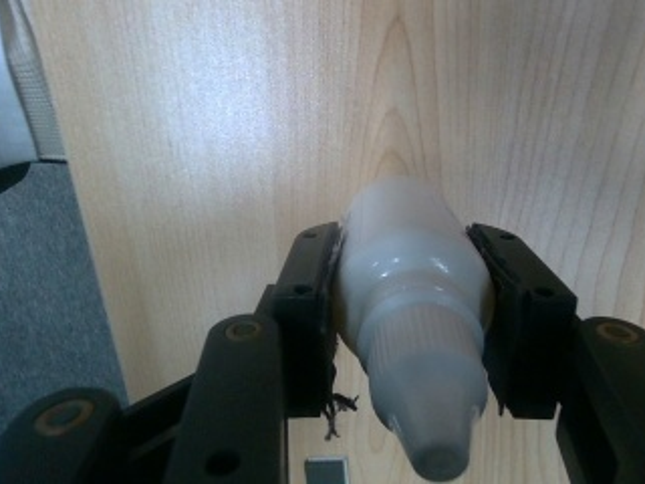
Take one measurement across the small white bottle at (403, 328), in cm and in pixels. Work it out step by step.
Actual span ~ 2.6 cm
Endpoints: (341, 328), (484, 328)
Span in the image = 484 - 341 = 143 px
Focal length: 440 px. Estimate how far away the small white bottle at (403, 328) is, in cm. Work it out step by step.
Distance from the camera = focal length * actual span / span in the image = 440 * 2.6 / 143 = 8.0 cm
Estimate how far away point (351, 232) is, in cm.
9.4
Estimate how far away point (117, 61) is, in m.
0.153
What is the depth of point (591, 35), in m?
0.150
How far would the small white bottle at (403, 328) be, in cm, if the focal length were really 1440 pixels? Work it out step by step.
Distance from the camera = focal length * actual span / span in the image = 1440 * 2.6 / 143 = 26.2 cm
